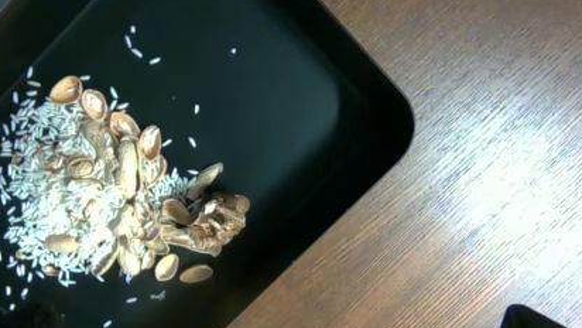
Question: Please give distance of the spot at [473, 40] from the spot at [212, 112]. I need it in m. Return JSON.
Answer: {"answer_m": 0.166}

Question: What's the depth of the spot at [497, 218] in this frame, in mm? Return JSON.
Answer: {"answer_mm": 310}

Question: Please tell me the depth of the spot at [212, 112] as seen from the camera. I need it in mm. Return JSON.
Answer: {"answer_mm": 269}

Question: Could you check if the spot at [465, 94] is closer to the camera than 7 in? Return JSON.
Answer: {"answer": false}

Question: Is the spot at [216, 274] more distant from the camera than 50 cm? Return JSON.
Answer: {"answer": false}

